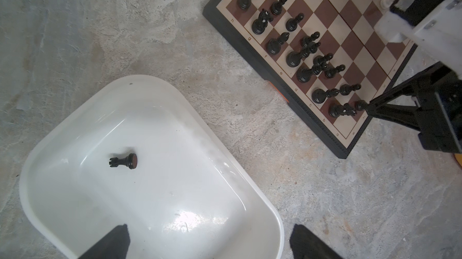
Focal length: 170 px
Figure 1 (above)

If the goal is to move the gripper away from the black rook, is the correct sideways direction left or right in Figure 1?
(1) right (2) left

(1)

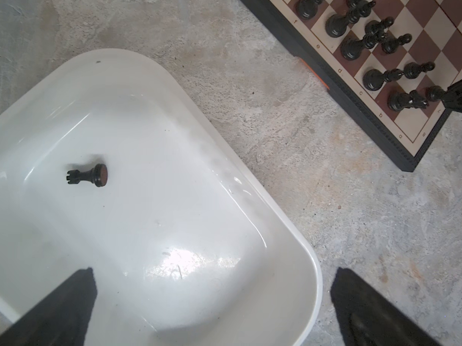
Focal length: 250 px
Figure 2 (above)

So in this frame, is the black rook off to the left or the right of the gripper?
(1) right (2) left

(2)

